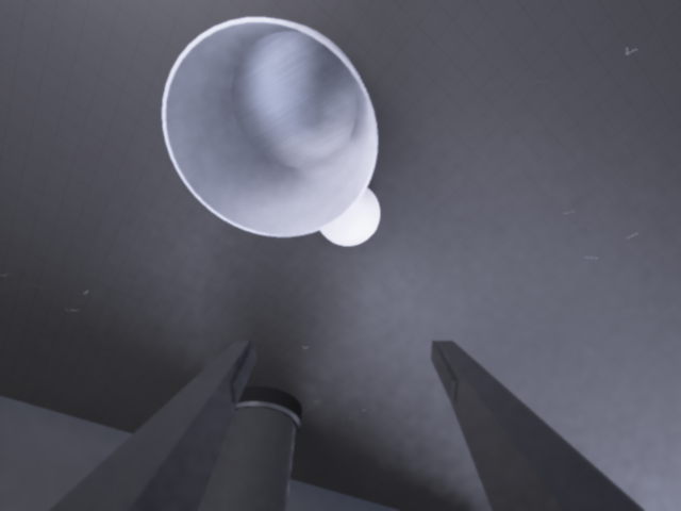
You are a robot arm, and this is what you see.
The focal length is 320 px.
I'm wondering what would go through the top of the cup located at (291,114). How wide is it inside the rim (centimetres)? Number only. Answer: 7.6
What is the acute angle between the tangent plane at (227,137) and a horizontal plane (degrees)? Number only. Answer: 86
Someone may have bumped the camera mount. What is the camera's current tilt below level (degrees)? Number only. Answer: 54
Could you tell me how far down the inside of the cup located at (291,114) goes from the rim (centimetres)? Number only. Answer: 7.3
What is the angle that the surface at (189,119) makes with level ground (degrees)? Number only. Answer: 89
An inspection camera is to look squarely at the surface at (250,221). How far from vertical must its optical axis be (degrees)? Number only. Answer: 90
